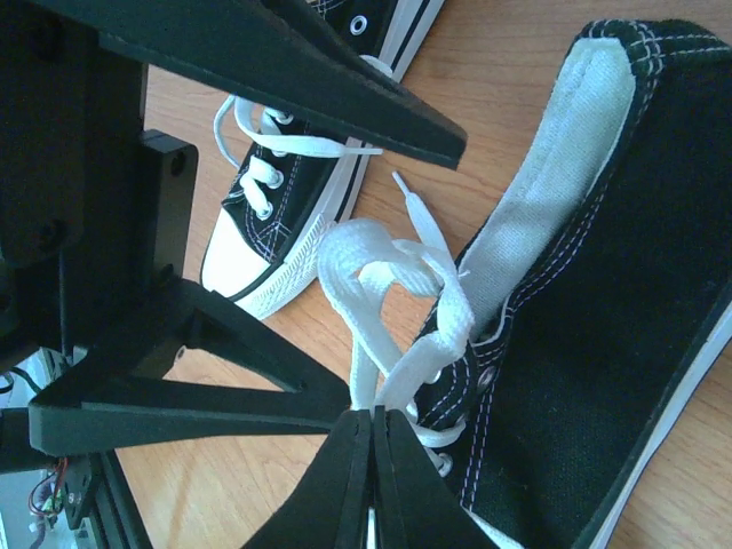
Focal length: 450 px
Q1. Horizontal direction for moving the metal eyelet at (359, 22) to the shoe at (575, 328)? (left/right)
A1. Right

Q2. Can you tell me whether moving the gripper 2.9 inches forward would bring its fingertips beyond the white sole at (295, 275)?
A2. No

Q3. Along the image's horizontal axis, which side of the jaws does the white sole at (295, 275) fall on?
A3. Left

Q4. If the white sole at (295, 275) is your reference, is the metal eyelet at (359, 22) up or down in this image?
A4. Up

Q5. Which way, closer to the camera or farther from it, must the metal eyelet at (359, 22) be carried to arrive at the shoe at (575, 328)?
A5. Closer

